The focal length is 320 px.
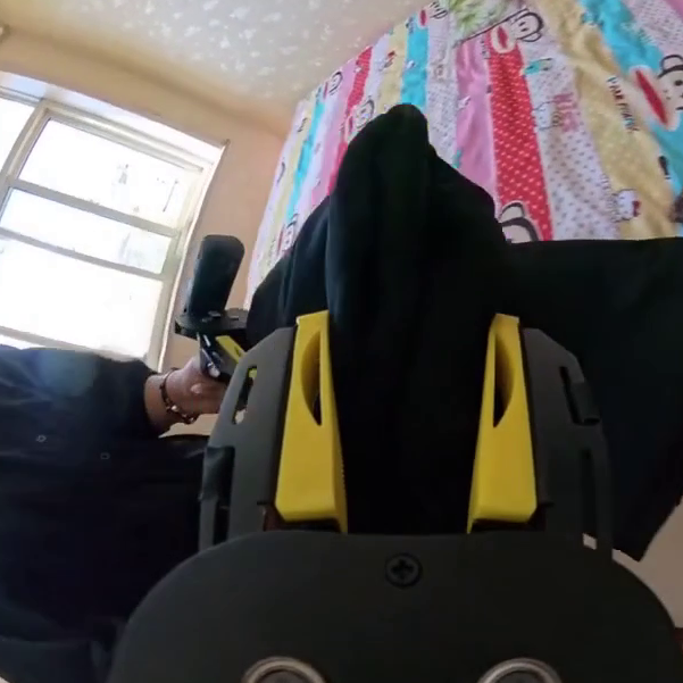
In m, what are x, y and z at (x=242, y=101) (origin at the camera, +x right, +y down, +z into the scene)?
(-0.672, -1.430, 1.603)

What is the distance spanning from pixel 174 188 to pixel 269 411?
217.6 centimetres

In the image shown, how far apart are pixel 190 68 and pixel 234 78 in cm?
28.4

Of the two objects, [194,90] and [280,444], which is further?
[194,90]

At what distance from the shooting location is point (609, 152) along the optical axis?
322 millimetres

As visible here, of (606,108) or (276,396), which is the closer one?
(276,396)

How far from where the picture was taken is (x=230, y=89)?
149.8cm

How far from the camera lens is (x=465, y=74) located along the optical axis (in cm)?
60.2

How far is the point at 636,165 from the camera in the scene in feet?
0.939

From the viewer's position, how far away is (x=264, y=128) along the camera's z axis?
182.1 centimetres

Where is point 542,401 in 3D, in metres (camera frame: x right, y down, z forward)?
(0.052, 0.017, 0.072)

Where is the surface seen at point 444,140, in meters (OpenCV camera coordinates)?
(0.224, -0.467, 0.623)

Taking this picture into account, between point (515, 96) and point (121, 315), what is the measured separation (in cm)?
201.2

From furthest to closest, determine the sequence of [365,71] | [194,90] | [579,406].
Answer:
1. [194,90]
2. [365,71]
3. [579,406]

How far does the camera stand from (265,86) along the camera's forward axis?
1460mm

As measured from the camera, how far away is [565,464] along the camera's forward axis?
0.059 m

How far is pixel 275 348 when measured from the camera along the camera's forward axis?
10.2cm

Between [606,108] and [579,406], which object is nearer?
[579,406]

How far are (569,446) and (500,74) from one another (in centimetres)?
83.2

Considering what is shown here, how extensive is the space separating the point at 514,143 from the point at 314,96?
139.1 centimetres

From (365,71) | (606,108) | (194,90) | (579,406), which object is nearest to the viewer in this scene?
(579,406)

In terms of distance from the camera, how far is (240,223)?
181.3 centimetres

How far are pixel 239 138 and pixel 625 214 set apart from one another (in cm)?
210.4
